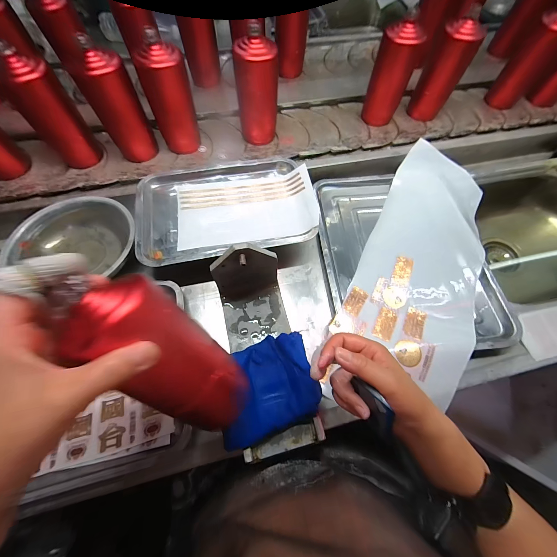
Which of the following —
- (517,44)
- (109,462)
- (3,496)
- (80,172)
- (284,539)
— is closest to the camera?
(3,496)

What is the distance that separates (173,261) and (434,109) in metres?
0.713

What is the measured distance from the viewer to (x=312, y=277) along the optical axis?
459mm

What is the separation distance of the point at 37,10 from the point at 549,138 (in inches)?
45.85

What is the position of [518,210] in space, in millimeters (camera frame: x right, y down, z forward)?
(637, -182, 671)

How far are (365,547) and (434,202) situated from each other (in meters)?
0.559

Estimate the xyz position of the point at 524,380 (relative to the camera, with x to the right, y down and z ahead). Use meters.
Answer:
(0.931, 0.385, 0.958)

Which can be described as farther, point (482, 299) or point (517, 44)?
point (517, 44)

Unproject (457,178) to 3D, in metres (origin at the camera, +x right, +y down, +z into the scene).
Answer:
(0.399, -0.223, 0.563)

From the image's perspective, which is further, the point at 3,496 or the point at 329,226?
the point at 329,226

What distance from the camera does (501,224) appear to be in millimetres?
708

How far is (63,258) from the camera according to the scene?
7.45 inches

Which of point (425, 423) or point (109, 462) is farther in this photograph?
point (109, 462)

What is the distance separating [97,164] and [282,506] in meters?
0.697

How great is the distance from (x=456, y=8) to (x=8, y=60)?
1046mm

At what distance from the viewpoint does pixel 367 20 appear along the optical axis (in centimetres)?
104.9

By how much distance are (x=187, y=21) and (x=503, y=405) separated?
4.983ft

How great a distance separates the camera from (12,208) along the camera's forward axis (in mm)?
472

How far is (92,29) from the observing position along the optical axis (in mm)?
904

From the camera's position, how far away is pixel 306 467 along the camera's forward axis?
0.320 meters

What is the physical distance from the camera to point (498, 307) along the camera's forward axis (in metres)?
0.424

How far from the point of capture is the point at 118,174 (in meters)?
0.534

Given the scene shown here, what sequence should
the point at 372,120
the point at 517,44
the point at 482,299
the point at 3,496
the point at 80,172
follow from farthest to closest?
the point at 517,44, the point at 372,120, the point at 80,172, the point at 482,299, the point at 3,496
